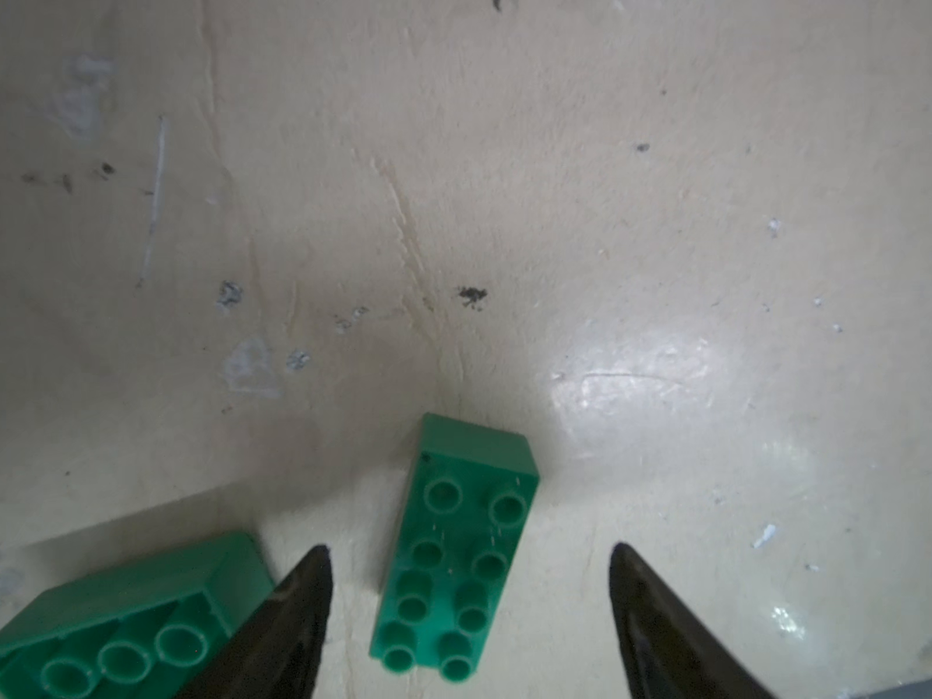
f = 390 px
I'm curious how wide the green lego @ 473,479 is. Reply in plain English.

I'd say 1.2 inches.

distance from camera to the green lego @ 473,479? Reply in plain English.

It's 3.9 inches away.

